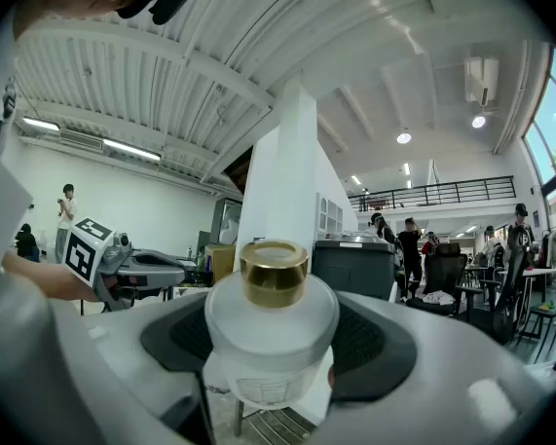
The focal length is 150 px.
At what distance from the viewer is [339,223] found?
2447 mm

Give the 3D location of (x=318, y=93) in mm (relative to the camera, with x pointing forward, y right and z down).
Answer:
(997, 359, -1103)

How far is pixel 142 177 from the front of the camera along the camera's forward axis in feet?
8.378

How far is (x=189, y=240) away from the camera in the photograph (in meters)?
3.233

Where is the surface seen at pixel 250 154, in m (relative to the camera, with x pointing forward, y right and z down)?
(2.091, -0.413, -1.039)

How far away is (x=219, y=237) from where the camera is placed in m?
2.117

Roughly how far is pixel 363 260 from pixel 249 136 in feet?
5.627

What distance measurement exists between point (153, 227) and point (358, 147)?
6.806 m

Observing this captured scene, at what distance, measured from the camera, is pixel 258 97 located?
1121 millimetres

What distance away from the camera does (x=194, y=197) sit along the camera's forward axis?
10.948ft

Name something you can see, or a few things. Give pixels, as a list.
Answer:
- bottle (269, 326)
- gold cap (274, 274)

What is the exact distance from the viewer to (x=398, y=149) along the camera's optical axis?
377.8 centimetres

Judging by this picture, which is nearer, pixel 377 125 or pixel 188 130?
pixel 188 130

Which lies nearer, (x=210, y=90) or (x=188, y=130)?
(x=210, y=90)

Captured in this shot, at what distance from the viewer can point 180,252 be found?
308.1 cm

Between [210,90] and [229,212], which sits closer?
[210,90]

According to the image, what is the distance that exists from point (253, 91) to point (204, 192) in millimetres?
2985

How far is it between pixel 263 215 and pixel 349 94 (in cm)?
404.8
